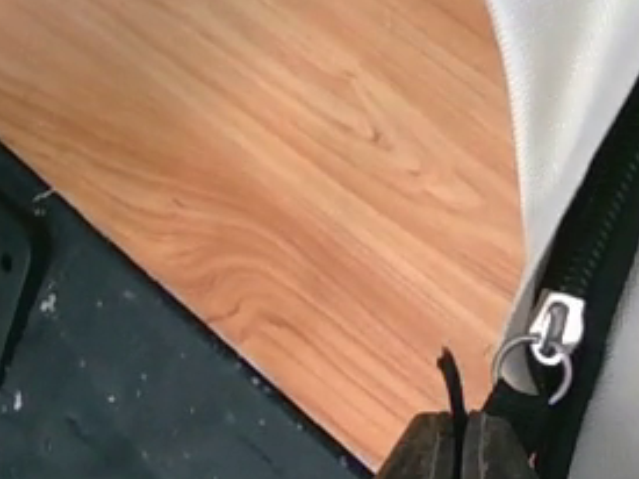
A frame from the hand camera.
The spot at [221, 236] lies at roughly 30.2 cm from the camera.
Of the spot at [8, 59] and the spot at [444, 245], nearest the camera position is the spot at [444, 245].
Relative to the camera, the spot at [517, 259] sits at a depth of 23.9 cm.
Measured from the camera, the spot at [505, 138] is 23.9 cm away.
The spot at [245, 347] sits 29.9 cm from the camera.
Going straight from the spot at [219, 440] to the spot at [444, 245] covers 10.1 cm.
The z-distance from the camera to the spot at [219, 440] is 30.6 cm.
